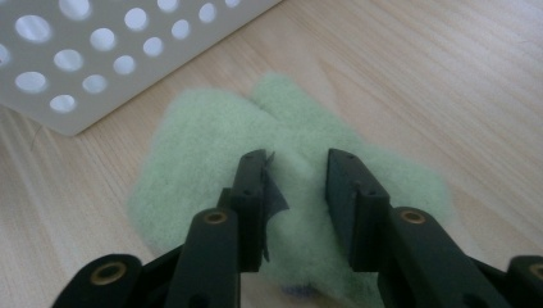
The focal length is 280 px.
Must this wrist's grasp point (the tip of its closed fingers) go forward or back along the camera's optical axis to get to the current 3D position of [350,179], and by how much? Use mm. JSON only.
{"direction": "back", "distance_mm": 35}

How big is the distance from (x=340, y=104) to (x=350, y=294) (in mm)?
83

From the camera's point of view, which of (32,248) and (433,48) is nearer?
(32,248)

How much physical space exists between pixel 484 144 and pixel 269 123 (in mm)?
95

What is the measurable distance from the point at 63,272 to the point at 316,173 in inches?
4.34

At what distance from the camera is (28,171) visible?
13.1 cm

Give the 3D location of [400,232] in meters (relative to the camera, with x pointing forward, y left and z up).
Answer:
(0.062, -0.029, -0.018)

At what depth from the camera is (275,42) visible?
0.149 m

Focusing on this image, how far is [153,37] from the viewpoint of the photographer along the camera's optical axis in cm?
12.0

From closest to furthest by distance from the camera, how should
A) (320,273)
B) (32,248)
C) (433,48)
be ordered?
(320,273), (32,248), (433,48)

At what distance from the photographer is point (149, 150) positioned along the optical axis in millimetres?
131

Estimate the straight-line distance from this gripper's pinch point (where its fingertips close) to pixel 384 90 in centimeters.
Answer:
6.3

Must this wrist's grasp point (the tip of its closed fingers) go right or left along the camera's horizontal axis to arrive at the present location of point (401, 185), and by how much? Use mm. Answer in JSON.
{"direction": "right", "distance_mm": 36}

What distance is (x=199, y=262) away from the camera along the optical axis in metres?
0.052

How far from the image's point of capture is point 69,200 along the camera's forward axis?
12.4 cm

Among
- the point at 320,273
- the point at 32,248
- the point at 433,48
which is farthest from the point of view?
the point at 433,48

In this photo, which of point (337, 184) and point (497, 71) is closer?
point (337, 184)

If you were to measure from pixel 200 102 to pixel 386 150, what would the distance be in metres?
0.086

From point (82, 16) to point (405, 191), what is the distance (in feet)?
0.414

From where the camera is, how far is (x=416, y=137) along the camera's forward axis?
4.87 inches

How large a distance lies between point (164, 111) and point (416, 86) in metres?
0.124

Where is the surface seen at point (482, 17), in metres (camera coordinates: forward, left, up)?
(0.146, -0.112, 0.072)

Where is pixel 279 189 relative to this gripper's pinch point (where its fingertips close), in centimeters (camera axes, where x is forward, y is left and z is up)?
(-1.9, 0.6, -0.5)

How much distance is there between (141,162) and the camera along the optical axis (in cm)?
12.9

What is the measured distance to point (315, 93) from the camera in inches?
5.36

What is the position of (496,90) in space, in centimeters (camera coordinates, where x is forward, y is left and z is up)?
(13.0, -10.6, 3.0)

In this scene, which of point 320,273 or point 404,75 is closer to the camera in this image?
point 320,273
